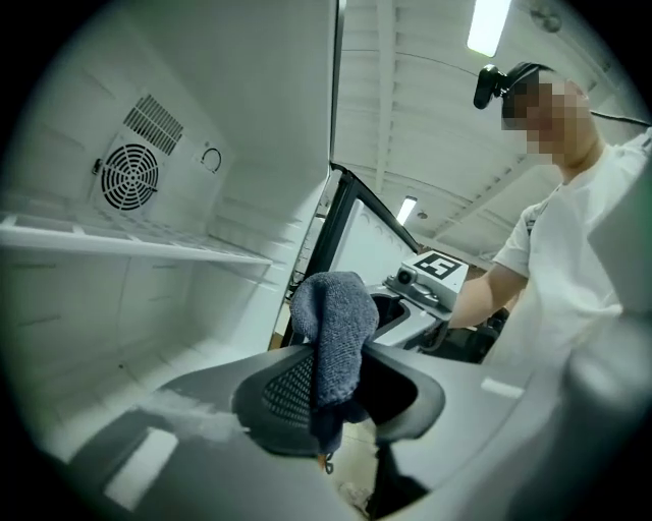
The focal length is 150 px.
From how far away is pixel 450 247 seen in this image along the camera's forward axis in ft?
11.170

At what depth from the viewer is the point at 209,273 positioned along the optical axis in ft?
0.843

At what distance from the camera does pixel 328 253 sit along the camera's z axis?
28.0 centimetres

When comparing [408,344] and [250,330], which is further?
[250,330]

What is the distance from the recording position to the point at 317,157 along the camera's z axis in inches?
8.79

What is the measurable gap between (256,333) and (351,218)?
291 millimetres

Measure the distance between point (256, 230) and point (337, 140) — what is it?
8.351 ft

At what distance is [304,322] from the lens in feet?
0.315

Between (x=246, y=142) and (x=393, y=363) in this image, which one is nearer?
(x=393, y=363)

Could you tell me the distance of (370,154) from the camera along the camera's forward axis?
6.729ft

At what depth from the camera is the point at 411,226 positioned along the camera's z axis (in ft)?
12.232

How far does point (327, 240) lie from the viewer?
0.276m

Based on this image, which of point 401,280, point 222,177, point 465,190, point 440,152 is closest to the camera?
point 401,280

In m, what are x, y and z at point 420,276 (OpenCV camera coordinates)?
(0.116, 0.015, 0.188)

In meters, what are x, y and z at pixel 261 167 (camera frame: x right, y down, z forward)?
(-0.143, -0.197, 0.262)

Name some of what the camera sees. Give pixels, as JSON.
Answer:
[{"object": "tube light", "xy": [489, 25]}]

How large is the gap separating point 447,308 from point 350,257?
8.44 inches

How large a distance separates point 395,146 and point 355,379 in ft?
8.278
